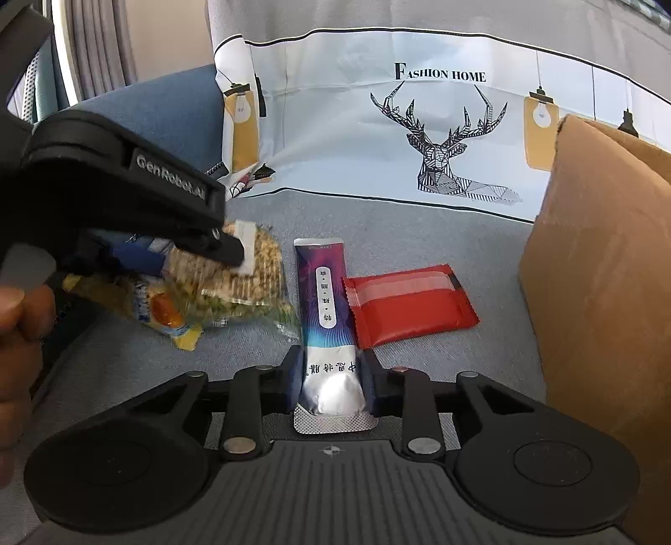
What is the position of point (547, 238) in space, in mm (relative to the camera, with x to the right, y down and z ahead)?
(140, -28, 168)

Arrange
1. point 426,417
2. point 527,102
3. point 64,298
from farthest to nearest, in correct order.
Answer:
point 527,102, point 64,298, point 426,417

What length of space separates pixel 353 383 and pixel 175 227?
10.4 cm

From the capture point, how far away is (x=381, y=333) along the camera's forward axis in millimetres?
181

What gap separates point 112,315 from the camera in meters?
0.202

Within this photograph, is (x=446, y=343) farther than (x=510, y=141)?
No

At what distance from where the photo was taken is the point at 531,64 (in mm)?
295

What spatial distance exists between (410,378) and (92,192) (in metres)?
0.119

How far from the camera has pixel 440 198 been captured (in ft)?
1.011

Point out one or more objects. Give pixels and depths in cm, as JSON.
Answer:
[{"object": "purple stick pouch", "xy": [329, 310], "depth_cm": 19.1}, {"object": "deer-print cushion", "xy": [440, 138], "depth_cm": 36.3}, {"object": "open cardboard box", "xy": [596, 294], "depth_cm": 10.7}, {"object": "red packet", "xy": [407, 306], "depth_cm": 19.3}]

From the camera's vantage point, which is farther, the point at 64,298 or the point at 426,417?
the point at 64,298

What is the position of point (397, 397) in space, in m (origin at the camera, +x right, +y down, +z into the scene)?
(0.019, 0.034, 0.087)

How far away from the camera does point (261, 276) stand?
0.662 ft

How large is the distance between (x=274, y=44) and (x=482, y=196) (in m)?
0.367

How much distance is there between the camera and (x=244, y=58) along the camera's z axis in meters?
0.329

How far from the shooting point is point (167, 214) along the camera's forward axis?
0.110 metres

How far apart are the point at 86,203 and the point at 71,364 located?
0.156 meters

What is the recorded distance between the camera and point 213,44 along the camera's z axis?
0.319 meters
